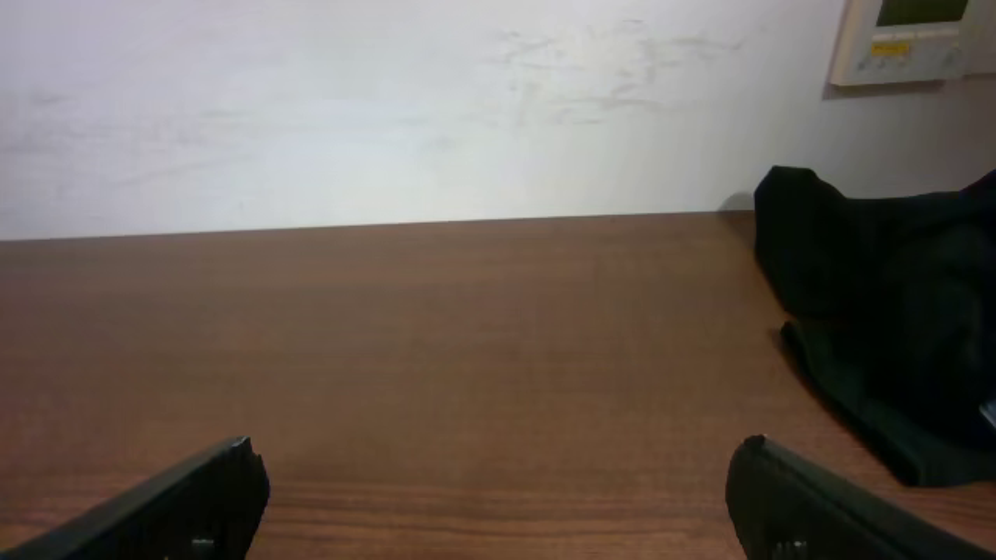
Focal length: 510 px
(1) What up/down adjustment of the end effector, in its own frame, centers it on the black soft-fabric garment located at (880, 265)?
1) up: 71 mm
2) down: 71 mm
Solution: 2) down: 71 mm
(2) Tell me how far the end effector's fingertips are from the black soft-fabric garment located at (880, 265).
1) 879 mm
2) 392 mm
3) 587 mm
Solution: 2) 392 mm
